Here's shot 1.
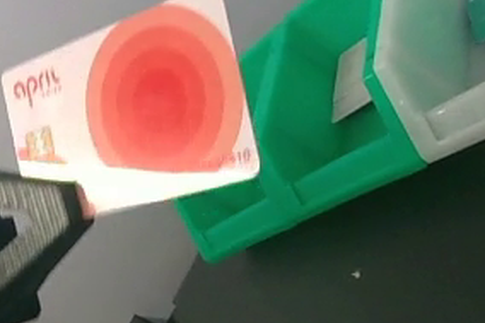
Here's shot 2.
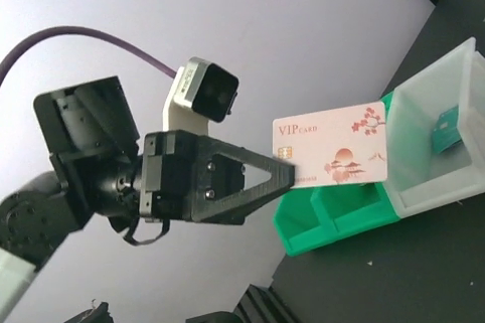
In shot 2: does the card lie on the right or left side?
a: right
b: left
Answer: a: right
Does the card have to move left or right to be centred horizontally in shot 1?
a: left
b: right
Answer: b: right
